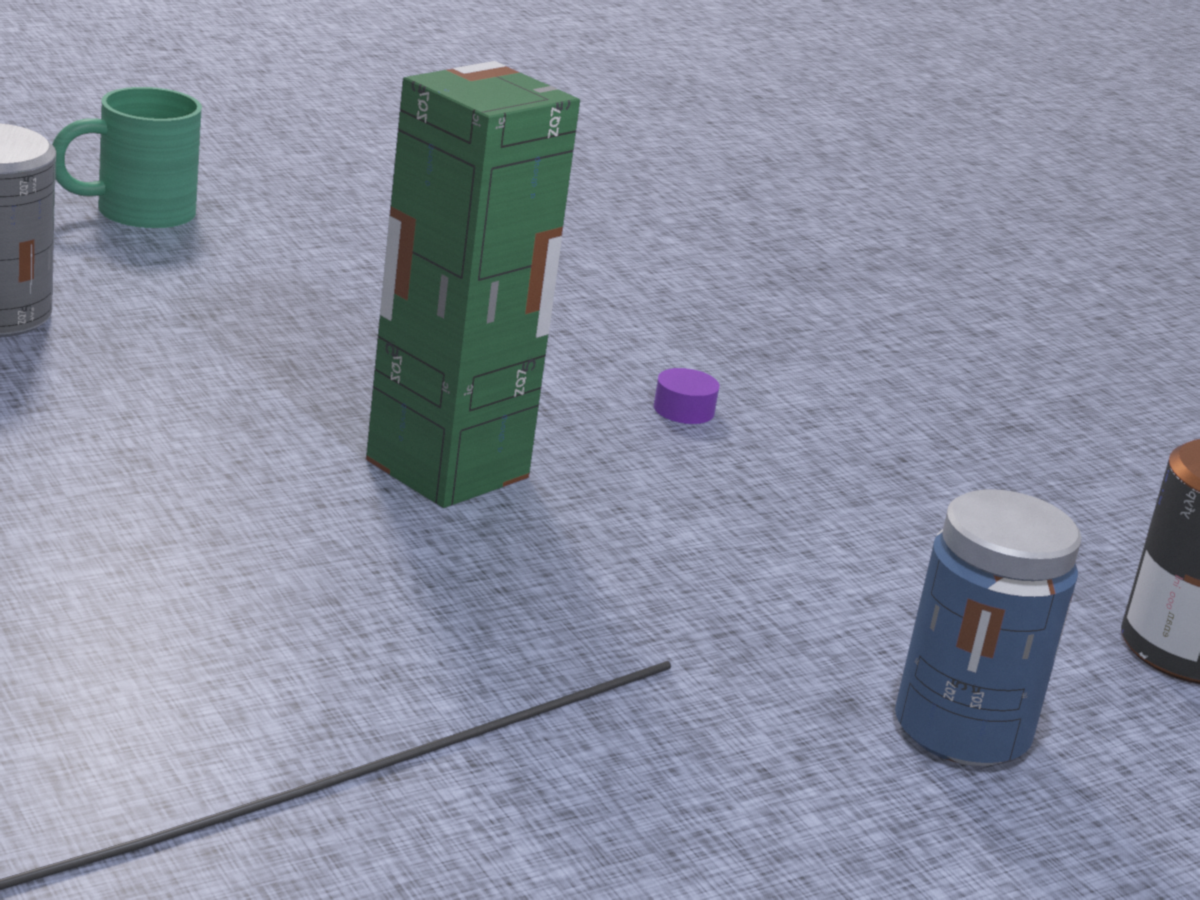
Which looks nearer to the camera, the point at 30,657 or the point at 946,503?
the point at 30,657

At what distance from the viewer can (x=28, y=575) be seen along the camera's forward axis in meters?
1.073

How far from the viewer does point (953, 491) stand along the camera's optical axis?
1289 mm

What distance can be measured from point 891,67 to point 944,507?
0.875 m

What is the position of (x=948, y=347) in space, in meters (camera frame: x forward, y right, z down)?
(1.478, 0.235, -0.069)

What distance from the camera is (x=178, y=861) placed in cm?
89.7

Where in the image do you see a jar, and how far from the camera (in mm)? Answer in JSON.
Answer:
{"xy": [988, 627], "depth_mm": 996}

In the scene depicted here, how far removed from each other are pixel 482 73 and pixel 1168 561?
433mm

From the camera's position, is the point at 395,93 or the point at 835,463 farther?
the point at 395,93

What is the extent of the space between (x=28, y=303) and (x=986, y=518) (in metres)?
0.603

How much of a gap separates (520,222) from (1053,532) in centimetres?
32.2

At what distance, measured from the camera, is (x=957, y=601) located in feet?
3.281

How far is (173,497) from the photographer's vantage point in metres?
1.159

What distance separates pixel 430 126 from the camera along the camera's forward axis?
111.7 cm

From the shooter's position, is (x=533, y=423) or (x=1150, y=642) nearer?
(x=1150, y=642)

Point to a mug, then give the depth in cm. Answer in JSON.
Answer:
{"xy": [140, 157], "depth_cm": 145.1}

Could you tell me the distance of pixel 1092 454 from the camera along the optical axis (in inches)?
53.51

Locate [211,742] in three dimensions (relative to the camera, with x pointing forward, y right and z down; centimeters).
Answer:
(97.2, -17.2, 13.0)

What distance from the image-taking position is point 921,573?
1.196 m
